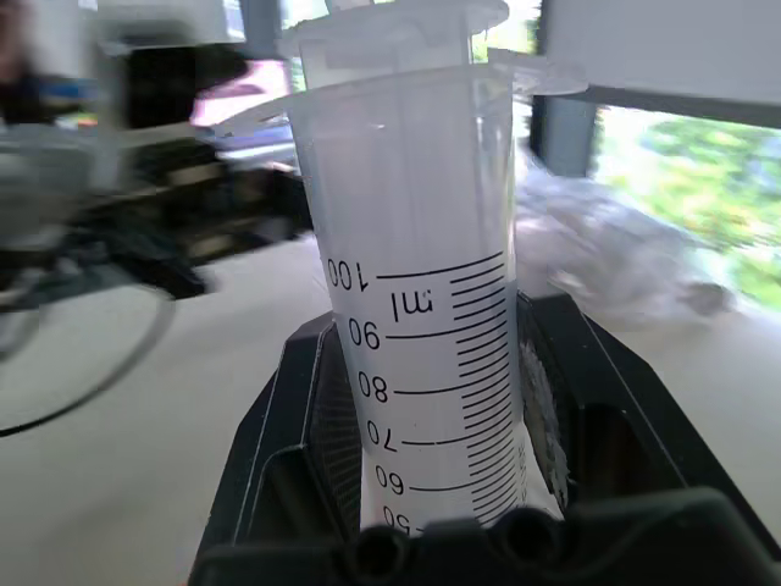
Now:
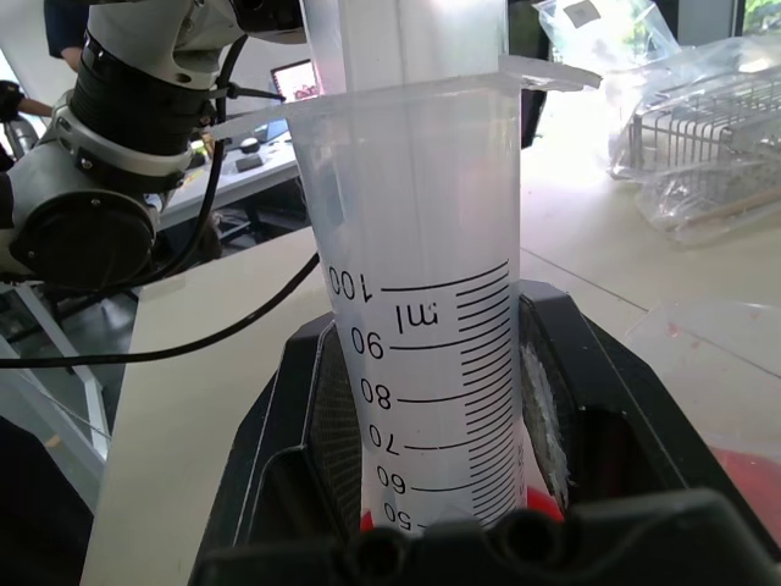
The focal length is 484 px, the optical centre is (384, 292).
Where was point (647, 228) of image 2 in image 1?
hidden
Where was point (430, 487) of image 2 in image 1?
moved
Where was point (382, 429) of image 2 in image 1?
moved
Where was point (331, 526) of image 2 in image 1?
on the gripper
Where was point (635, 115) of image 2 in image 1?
hidden
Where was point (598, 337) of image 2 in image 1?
on the gripper
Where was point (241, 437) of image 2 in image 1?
on the gripper
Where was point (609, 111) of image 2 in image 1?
hidden
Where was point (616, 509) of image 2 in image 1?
on the gripper
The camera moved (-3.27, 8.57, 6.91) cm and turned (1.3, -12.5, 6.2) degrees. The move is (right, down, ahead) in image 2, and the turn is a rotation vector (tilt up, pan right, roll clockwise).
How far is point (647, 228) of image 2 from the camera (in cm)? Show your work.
In image 1: hidden, so can't triangulate
Estimated depth: about 46.4 cm
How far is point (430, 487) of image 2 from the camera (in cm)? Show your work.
In image 1: it moved, so can't triangulate
Estimated depth: about 8.7 cm
